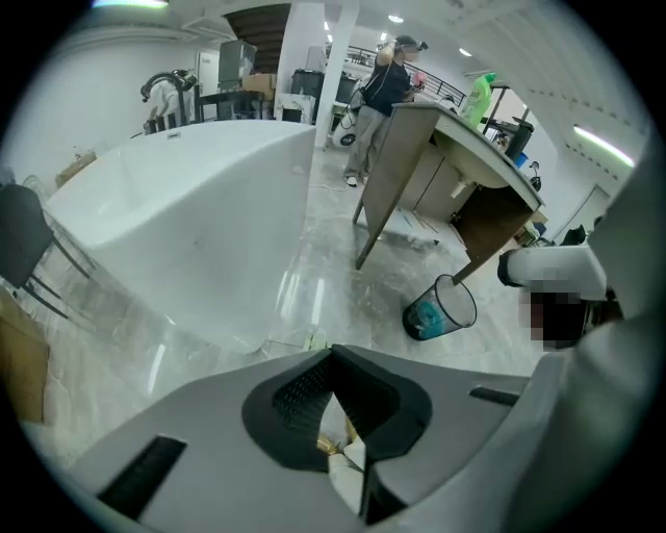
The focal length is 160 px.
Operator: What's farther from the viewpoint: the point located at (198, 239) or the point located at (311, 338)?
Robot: the point located at (311, 338)
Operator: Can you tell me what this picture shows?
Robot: A gripper's wide-angle camera looks across a bright room with a shiny floor, a large bathtub, a tilted-looking sink counter with a waste bin beside it, and a person standing in the background.
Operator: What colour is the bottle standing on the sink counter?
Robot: The bottle is bright green.
